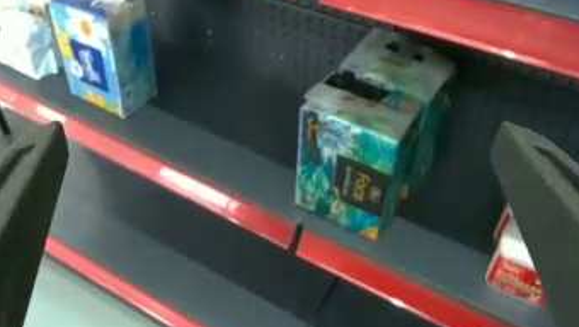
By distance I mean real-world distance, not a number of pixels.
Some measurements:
Let me check the distance from the spot at pixel 515,116 to the spot at pixel 63,11. approx. 69.7 cm
From the camera's point of view, how much farther is the spot at pixel 344,317 than the spot at pixel 355,104? approx. 39.0 cm
distance from camera to the spot at pixel 331,310? approx. 109.5 cm
Given the spot at pixel 38,46 and the spot at pixel 515,116, return the one closer to the camera. the spot at pixel 515,116
Depth reading at the spot at pixel 251,252? approx. 118.3 cm
